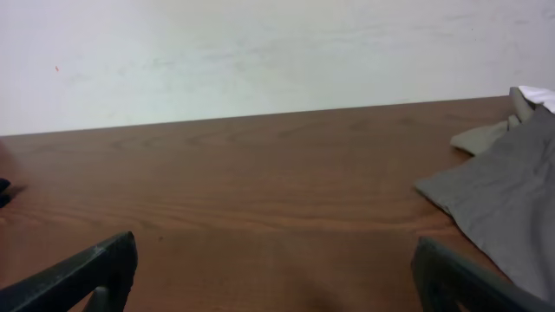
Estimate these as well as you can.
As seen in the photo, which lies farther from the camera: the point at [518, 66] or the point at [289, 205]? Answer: the point at [518, 66]
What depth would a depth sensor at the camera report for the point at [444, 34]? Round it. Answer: 0.50 meters
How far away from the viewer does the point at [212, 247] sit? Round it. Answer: 0.32 meters
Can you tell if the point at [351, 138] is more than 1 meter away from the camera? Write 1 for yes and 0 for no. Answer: 0
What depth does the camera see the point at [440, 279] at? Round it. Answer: 0.08 meters
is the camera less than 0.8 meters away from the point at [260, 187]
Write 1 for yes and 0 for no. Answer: 1
